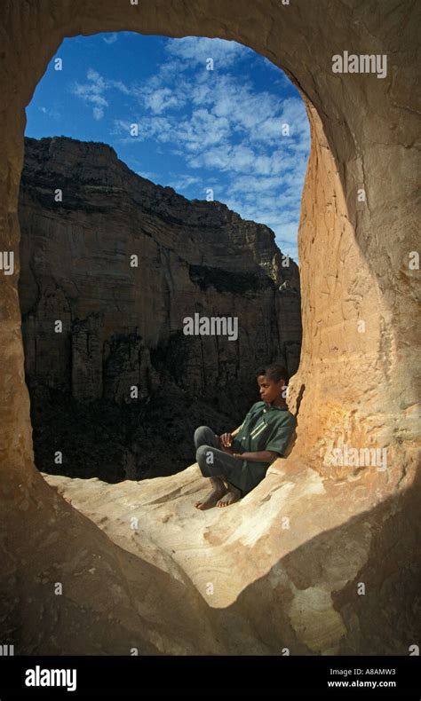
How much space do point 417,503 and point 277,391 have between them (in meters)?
1.86

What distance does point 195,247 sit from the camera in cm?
3550

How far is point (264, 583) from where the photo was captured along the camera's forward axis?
2.67 m

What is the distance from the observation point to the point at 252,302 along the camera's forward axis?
3322 cm

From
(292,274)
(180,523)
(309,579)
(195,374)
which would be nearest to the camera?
(309,579)

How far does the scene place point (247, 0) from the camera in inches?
126

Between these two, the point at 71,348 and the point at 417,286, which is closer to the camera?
the point at 417,286

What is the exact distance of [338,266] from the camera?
3418mm

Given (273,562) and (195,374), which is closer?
(273,562)

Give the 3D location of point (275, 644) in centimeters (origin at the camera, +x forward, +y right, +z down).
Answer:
(243, 36, 162)

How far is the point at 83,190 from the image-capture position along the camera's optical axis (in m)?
27.8

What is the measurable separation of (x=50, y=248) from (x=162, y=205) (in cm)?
1407

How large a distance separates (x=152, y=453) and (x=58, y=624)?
849 inches

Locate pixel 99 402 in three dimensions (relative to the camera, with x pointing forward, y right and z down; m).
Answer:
(24.92, -6.30, 2.94)

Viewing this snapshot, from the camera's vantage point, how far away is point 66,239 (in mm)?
25344

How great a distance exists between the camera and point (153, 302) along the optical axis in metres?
28.8

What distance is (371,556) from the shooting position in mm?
2541

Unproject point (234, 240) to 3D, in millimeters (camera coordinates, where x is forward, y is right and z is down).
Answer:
(37156, 1982, -9313)

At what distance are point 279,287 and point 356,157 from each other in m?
31.9

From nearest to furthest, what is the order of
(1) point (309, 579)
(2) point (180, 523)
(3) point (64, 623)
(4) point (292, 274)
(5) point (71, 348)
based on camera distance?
(3) point (64, 623) → (1) point (309, 579) → (2) point (180, 523) → (5) point (71, 348) → (4) point (292, 274)

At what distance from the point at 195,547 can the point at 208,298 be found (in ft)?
94.2

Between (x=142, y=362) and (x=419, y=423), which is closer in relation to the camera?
(x=419, y=423)

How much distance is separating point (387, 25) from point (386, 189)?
103cm
